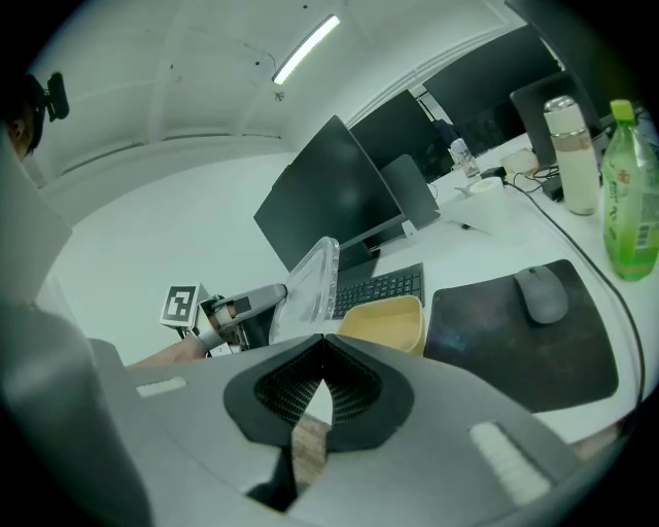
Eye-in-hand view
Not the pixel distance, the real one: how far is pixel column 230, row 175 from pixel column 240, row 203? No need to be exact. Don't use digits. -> Fifty-one centimetres.
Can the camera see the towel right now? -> Nope.
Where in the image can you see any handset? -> Not found.
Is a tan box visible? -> Yep.
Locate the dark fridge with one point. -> Dark fridge not found.
